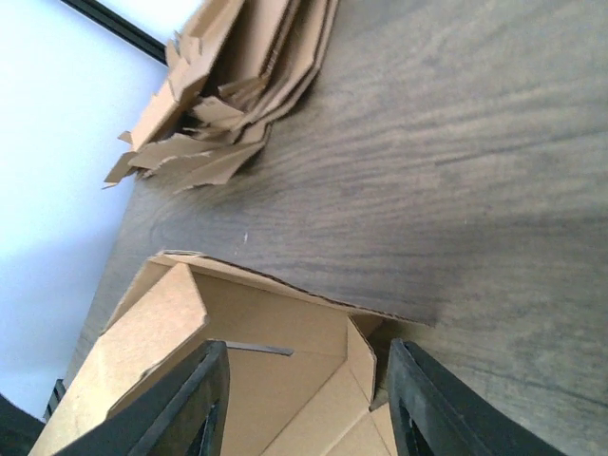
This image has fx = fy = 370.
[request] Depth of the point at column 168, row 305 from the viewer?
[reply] Approx. 11.1 centimetres
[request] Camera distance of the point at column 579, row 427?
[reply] Approx. 12.5 centimetres
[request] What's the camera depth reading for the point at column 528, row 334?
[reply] Approx. 14.5 centimetres
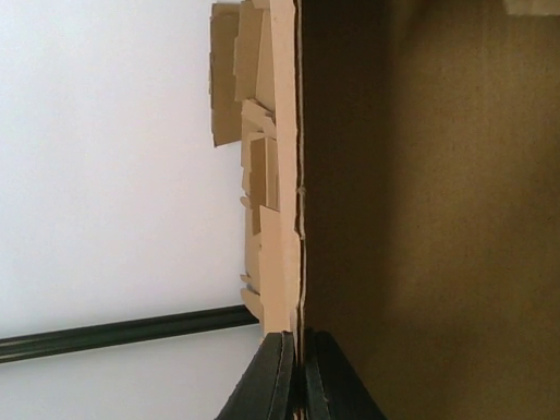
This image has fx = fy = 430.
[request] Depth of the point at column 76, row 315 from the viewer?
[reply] Approx. 73.9 centimetres
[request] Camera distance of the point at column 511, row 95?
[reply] Approx. 11.1 centimetres
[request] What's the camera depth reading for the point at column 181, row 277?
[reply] Approx. 75.8 centimetres
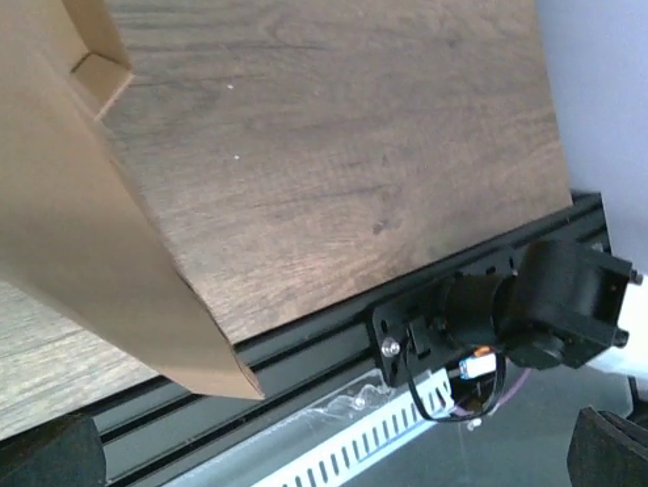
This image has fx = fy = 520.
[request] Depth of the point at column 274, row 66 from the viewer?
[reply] Approx. 38.2 centimetres
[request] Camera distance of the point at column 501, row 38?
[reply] Approx. 54.8 centimetres
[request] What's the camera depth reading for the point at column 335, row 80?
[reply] Approx. 41.4 centimetres
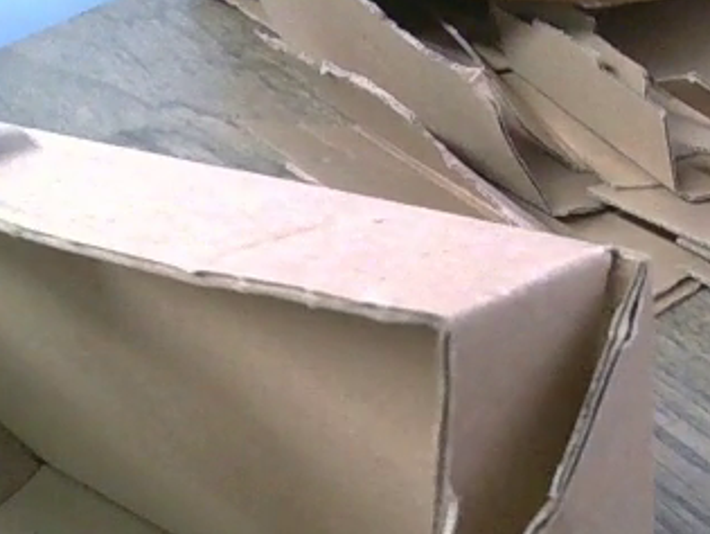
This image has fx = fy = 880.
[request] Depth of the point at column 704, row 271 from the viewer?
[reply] Approx. 24.5 centimetres
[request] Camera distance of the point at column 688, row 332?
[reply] Approx. 25.4 centimetres
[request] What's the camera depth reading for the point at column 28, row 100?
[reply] Approx. 52.3 centimetres
